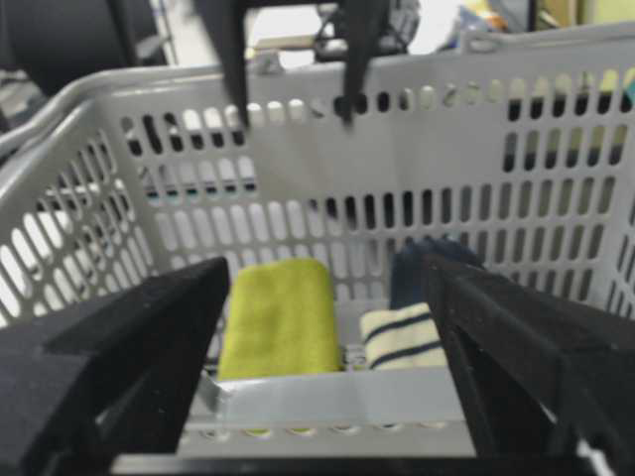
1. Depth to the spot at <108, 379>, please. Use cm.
9.1
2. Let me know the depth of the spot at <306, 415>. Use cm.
20.2
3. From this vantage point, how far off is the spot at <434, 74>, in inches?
16.9
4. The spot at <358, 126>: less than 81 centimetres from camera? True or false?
true
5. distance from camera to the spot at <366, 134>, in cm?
46.0
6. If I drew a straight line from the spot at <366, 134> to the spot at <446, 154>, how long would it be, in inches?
2.4
